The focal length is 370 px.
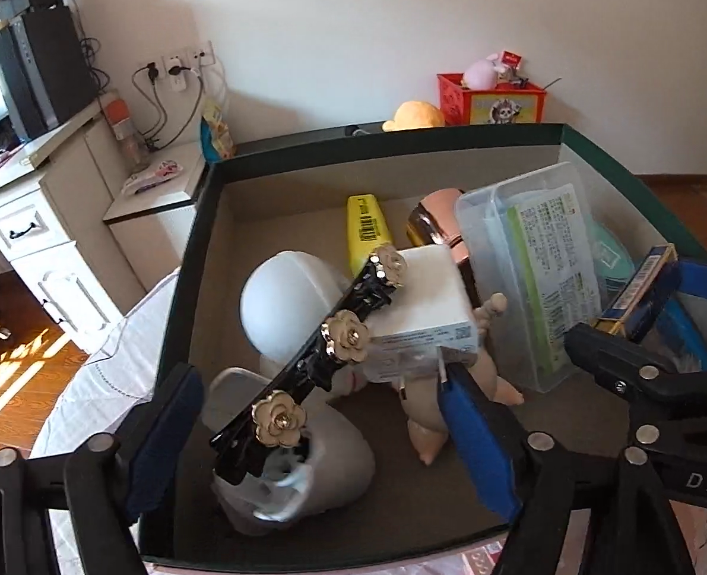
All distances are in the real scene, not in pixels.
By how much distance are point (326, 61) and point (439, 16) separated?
42.4 cm

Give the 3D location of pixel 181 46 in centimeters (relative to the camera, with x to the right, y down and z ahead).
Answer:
(-53.2, -77.0, 88.1)

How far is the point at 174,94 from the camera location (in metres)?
0.975

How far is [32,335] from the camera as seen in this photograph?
1.118m

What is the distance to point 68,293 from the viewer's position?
83.5 cm

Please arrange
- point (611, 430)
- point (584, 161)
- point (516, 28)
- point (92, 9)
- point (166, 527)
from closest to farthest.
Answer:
point (166, 527), point (611, 430), point (584, 161), point (92, 9), point (516, 28)

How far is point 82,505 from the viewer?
0.145 feet

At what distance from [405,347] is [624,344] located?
0.083 m

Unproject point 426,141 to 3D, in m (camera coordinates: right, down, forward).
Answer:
(0.054, -0.102, 0.242)

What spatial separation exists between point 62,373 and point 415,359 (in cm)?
141.4

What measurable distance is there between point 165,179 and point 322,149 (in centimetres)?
88.3

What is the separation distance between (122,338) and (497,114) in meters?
1.171

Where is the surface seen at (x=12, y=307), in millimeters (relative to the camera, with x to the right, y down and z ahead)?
(-1706, 134, 1236)

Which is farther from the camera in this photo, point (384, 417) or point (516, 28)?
point (516, 28)

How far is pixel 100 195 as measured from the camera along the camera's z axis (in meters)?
0.849

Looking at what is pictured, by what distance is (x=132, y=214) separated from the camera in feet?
2.845

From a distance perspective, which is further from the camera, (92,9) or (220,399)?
(92,9)

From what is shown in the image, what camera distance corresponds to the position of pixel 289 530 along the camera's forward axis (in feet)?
0.389

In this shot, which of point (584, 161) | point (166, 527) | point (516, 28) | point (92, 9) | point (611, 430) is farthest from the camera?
point (516, 28)

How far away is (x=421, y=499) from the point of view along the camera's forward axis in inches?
4.95

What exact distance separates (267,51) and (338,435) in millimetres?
1192

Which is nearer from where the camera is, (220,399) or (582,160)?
(220,399)

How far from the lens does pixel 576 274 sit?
137 millimetres
